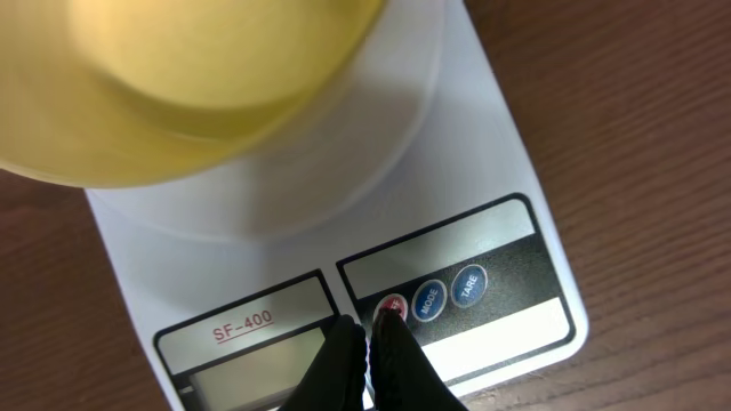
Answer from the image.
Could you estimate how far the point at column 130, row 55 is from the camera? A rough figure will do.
About 11 cm.
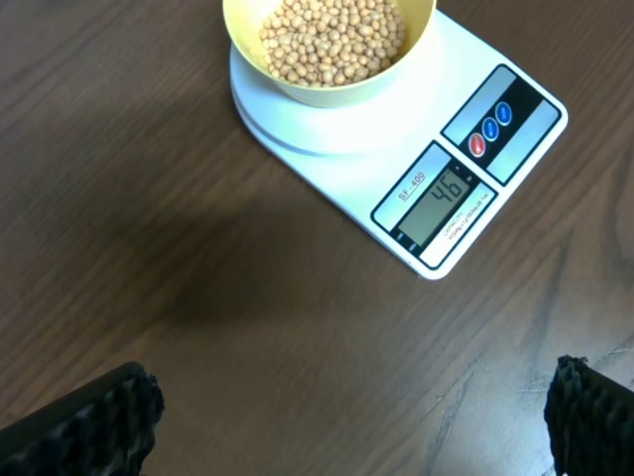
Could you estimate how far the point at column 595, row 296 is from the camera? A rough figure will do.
About 26 cm.
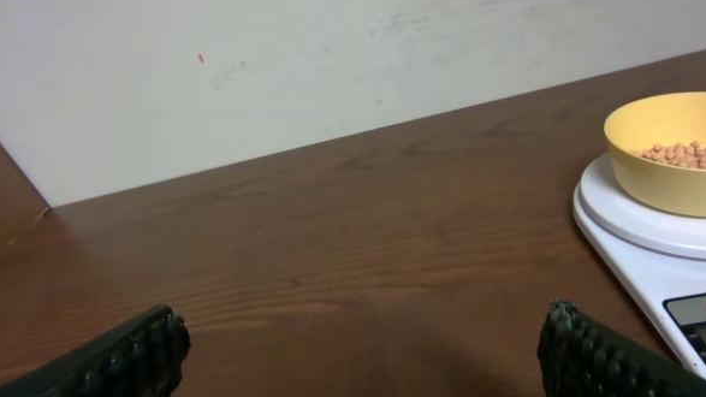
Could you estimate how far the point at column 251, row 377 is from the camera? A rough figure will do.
About 28 cm.
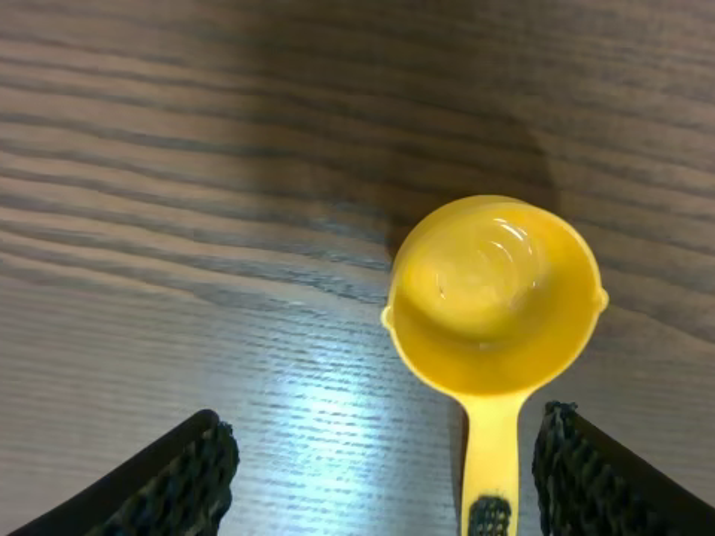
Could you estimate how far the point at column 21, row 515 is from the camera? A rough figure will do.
About 19 cm.
